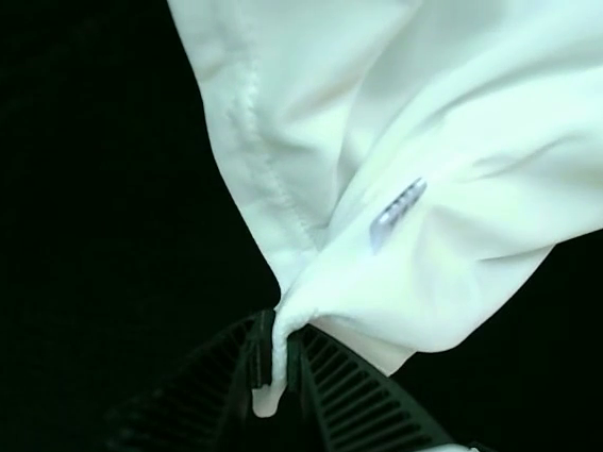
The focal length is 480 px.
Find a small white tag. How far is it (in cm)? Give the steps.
Pixel: (390, 215)
Edge pixels: (371, 241), (421, 177)
Size in pixels = √((421 - 371)² + (241 - 177)²) = 81 px
True size ≈ 2.3 cm
Distance = focal length · true size / size in pixels = 480 · 2.3 / 81 = 13.6 cm
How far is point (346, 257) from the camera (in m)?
0.139
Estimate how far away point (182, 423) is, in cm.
8.7
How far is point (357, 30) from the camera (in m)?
0.128
